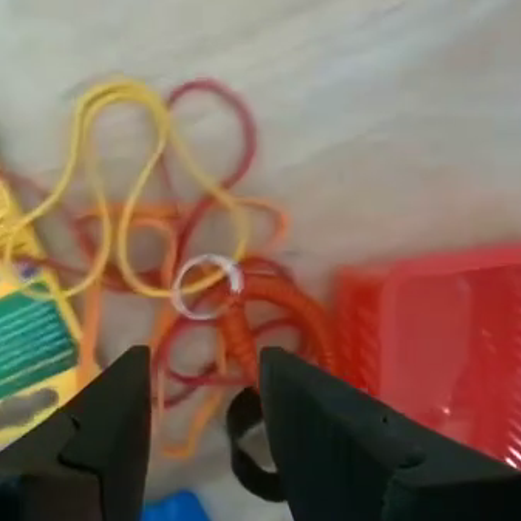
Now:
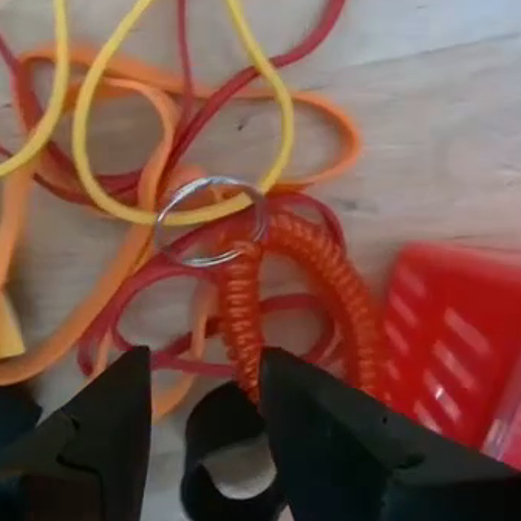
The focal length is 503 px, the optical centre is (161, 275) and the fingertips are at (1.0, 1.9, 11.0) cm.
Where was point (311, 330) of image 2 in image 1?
[288, 342]
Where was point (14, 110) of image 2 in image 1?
[81, 250]
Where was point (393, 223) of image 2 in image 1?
[323, 259]
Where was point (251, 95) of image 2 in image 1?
[215, 207]
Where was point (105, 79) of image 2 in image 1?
[131, 220]
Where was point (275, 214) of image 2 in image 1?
[246, 273]
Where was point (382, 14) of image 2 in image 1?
[280, 143]
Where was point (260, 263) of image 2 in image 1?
[245, 307]
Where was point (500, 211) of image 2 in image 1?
[388, 235]
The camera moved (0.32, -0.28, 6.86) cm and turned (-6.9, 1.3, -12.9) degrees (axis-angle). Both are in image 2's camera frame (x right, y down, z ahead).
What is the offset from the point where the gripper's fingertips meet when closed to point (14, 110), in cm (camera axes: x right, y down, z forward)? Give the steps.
Same point in image 1: (81, 250)
Lens distortion: small
Corrected for the turn = (81, 250) rotated by (6.9, -1.3, 12.9) degrees = (83, 170)
Disparity in x = 83 - 14 = 69 px
Pixels from centre = 83 - 161 = -78 px
Depth = (focal length · move right - pixels from centre · move ahead) / disparity = (503 · 0.32 - (-78) · 6.86) / 69 = (160.96 - (-535.08)) / 69 = 696.04 / 69 = 10.1 cm
Right of the camera = (x - centre x) · depth / focal length = (14 - 161) · 10.1 / 503 = -3.0 cm
Down from the camera = (y - centre y) · depth / focal length = (110 - 275) · 10.1 / 503 = -3.3 cm
From the fingertips = (right, down, depth) - fingertips = (-3.0, -3.3, 10.1) - (1.0, 1.9, 11.0) = (-4.0, -5.2, -0.9) cm
Would the fingertips close on that exact spot? no
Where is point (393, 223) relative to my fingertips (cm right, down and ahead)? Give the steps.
Same point in image 1: (323, 259)
Lens distortion: small
Corrected for the turn = (323, 259) rotated by (6.9, -1.3, 12.9) degrees = (318, 234)
Disparity in x = 318 - 393 = -75 px
Pixels from centre = 318 - 161 = 157 px
Depth = (focal length · move right - pixels from centre · move ahead) / disparity = (503 · 0.32 - 157 · 6.86) / (-75) = (160.96 - 1077.02) / (-75) = -916.06 / (-75) = 12.2 cm
Right of the camera = (x - centre x) · depth / focal length = (393 - 161) · 12.2 / 503 = 5.6 cm
Down from the camera = (y - centre y) · depth / focal length = (223 - 275) · 12.2 / 503 = -1.3 cm
From the fingertips = (right, down, depth) - fingertips = (5.6, -1.3, 12.2) - (1.0, 1.9, 11.0) = (4.6, -3.2, 1.2) cm
Would the fingertips close on that exact spot? no
